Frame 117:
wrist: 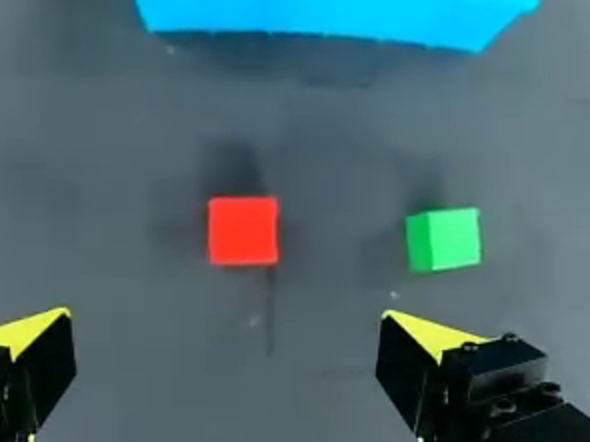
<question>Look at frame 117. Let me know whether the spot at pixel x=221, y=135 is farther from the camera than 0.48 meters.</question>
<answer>No</answer>
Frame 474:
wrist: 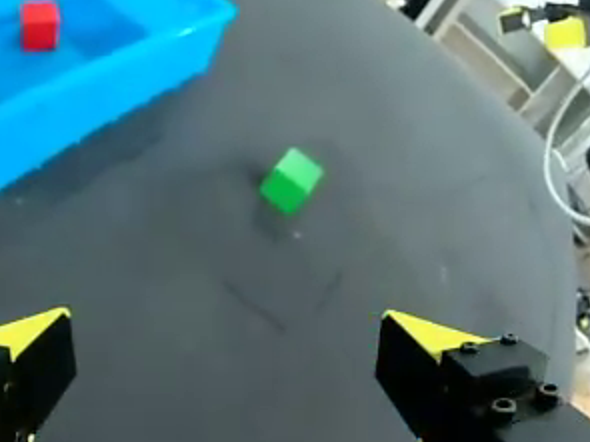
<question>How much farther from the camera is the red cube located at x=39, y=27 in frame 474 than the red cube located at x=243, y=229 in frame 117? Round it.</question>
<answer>0.06 meters</answer>
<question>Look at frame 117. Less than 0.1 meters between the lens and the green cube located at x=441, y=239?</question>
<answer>No</answer>
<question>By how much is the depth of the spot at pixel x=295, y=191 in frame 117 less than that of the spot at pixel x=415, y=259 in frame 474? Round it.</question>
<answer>0.13 meters</answer>
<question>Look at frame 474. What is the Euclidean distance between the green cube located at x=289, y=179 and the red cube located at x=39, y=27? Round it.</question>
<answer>Around 0.22 meters</answer>
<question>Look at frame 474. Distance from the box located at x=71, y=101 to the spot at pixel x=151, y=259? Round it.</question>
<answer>Around 0.10 meters</answer>
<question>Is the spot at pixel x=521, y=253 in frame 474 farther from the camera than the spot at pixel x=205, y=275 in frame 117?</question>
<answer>Yes</answer>
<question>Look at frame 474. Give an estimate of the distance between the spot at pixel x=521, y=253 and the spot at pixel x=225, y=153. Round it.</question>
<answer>Around 0.38 meters</answer>
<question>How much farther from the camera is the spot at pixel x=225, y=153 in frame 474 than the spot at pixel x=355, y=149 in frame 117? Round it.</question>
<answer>0.08 meters</answer>
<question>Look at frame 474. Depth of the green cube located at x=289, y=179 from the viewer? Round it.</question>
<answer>Around 0.29 meters</answer>
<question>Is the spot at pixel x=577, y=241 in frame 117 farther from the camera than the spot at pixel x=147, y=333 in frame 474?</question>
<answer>Yes</answer>
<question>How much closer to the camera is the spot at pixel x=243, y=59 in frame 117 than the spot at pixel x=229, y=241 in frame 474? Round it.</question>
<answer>0.05 meters</answer>
